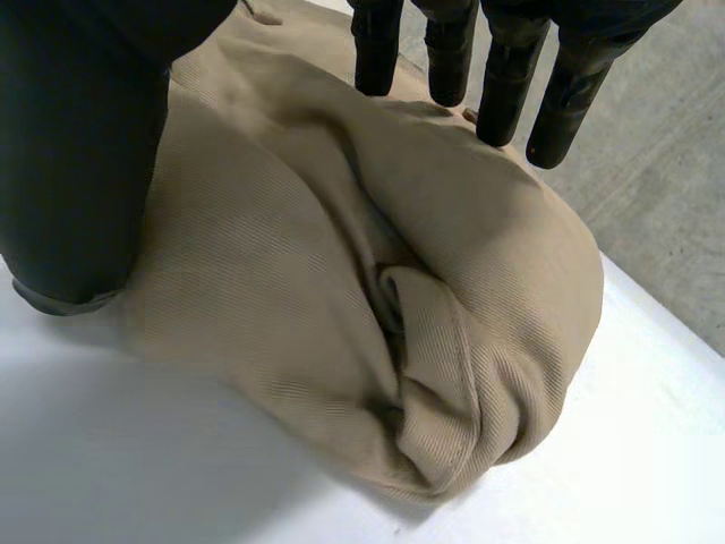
<question>Are the camera and point (611, 246) separated by more than 1100 mm? Yes or no?</question>
<answer>No</answer>
<question>Tell me how far into the scene point (713, 125) sits, measured from the camera. No need to be exact.</question>
<answer>551 mm</answer>
<question>Find the depth of point (684, 213). No need to be exact.</question>
<answer>572 mm</answer>
<question>Answer this for the image: point (647, 350) closer to the camera than point (715, 244)? Yes or no?</question>
<answer>Yes</answer>
<question>How far into the scene is point (701, 271), counting from the camera? No need to be exact.</question>
<answer>562 mm</answer>
<question>Range to point (617, 337)? No need to be exact.</question>
<answer>328 mm</answer>
<question>Checking: how far is point (647, 350) from point (713, 125)? No need to be exact.</question>
<answer>383 mm</answer>
